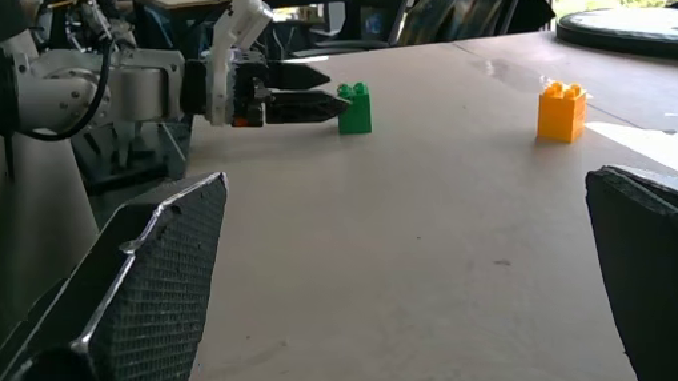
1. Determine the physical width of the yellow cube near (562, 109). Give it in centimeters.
It's about 3.6 cm across.
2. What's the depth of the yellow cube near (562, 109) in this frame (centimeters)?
41.7 cm.
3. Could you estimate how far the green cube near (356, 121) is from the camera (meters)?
0.473 m from the camera.
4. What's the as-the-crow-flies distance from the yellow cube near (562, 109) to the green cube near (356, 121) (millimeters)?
About 174 mm.
